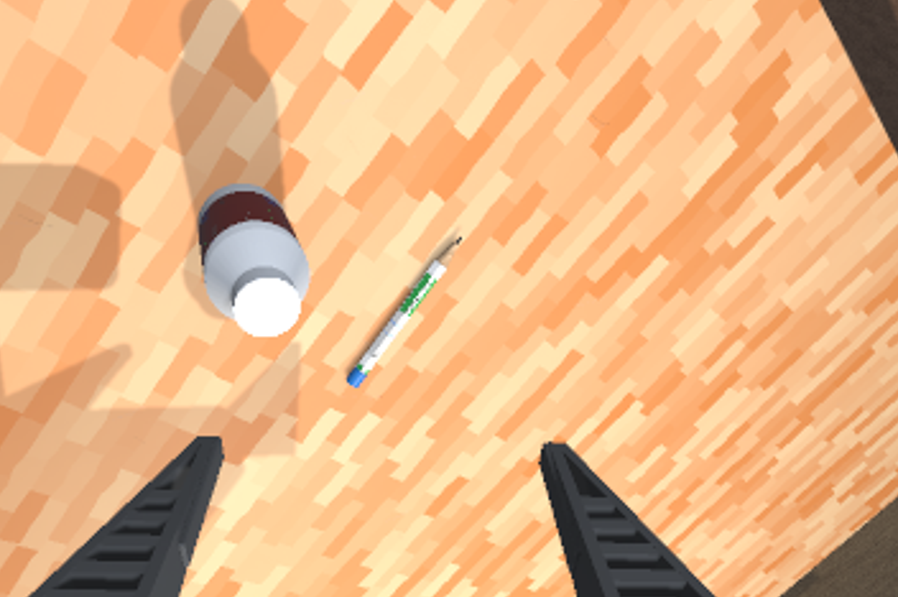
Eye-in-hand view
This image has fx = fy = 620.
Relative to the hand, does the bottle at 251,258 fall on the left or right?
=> left
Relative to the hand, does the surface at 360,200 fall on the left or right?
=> left
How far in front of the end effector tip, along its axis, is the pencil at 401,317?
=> 25.1 centimeters
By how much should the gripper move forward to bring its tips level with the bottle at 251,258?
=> 14.8 centimeters
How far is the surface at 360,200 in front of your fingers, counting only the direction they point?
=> 25.6 centimeters
